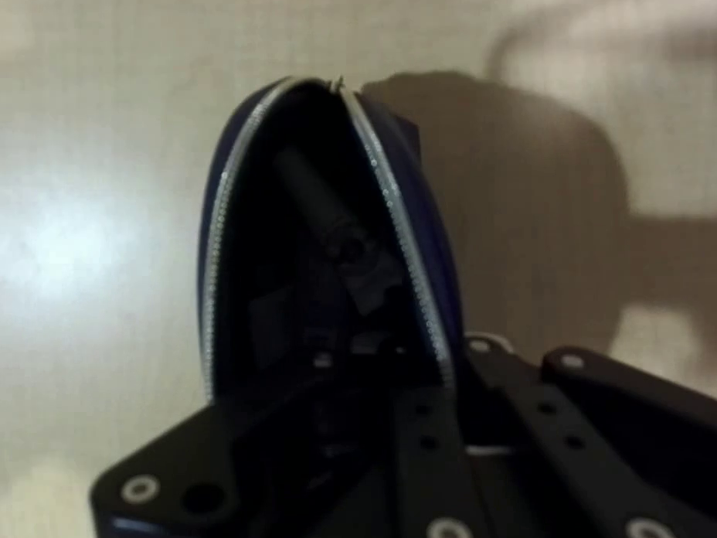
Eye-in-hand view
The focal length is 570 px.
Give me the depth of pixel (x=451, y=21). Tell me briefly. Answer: Looking through the camera, pixel (x=451, y=21) is about 246 mm away.
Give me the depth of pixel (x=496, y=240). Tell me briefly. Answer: Looking through the camera, pixel (x=496, y=240) is about 259 mm away.
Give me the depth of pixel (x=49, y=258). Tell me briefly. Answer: Looking through the camera, pixel (x=49, y=258) is about 261 mm away.
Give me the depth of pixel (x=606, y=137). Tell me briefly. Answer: Looking through the camera, pixel (x=606, y=137) is about 253 mm away.
